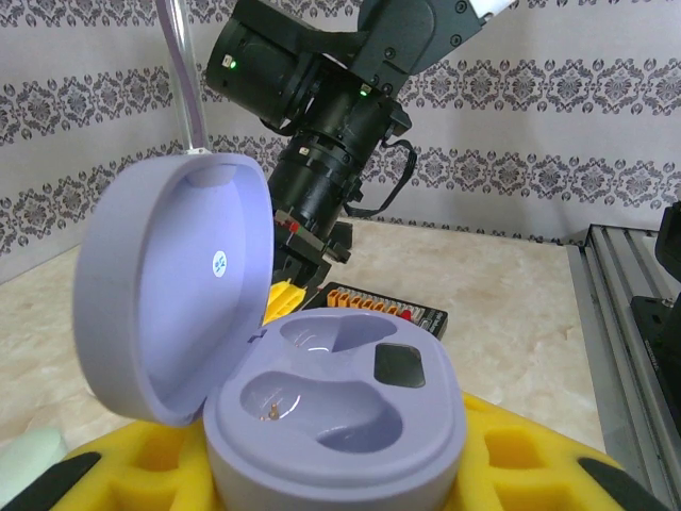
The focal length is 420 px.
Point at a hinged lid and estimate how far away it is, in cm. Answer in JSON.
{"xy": [173, 270], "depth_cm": 7.2}
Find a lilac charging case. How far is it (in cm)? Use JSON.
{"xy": [391, 455], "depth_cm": 5.2}
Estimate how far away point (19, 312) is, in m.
0.494
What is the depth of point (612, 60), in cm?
55.0
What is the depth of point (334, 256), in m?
0.310
